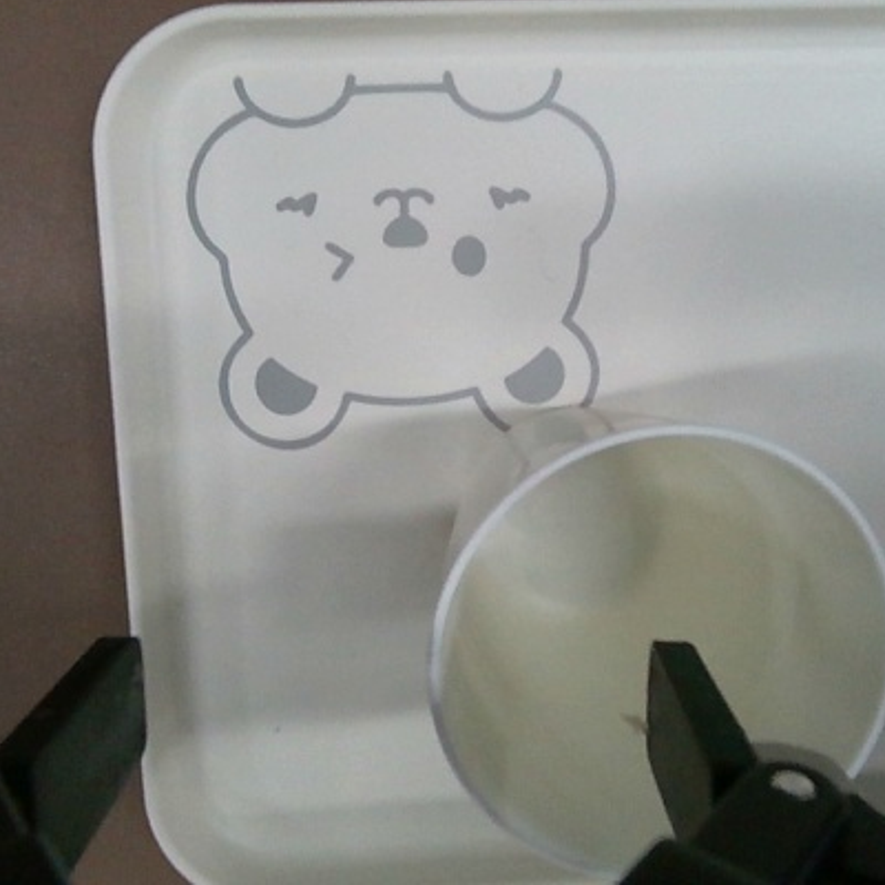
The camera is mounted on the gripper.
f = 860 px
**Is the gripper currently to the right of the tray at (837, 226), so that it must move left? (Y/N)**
N

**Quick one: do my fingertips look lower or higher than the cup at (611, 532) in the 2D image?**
lower

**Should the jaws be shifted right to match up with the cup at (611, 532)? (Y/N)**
Y

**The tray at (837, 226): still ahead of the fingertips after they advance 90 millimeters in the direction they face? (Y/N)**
N

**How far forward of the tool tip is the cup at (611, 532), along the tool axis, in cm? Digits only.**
5.7

